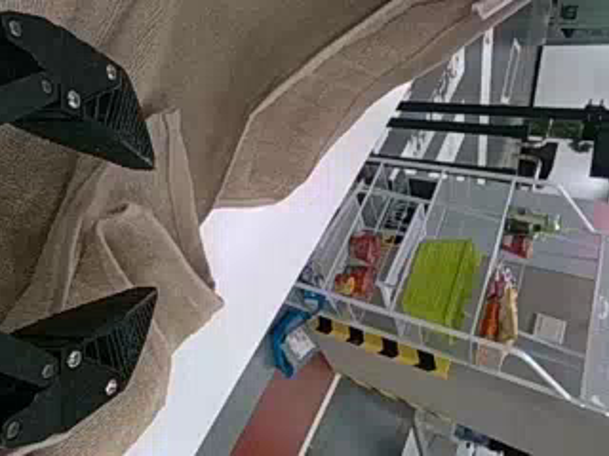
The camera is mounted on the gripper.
[request] Out of the spot at pixel (569,379) and the spot at pixel (223,399), which one is the farther away?
[reply] The spot at pixel (569,379).
[request] Which one is more distant from the lens: the spot at pixel (303,320) or the spot at pixel (604,75)?
[reply] The spot at pixel (604,75).
[request] Taking 11 feet as the threshold, is the spot at pixel (320,276) beyond it from the camera? Reply YES or NO.
[reply] NO.
[request] Find out if the spot at pixel (486,132) is farther than 4 feet from the camera
Reply YES or NO.
[reply] YES.
[request] is the camera less than 4.9 feet away from the spot at pixel (474,107)
Reply YES or NO.
[reply] NO.
[request] What's the spatial distance between the spot at pixel (303,320) and the spot at pixel (223,399) in feet?
[reply] 5.6 feet.
[request] How far apart, point to point, are the spot at pixel (474,107) and the spot at pixel (569,379) in feet?
[reply] 4.2 feet.
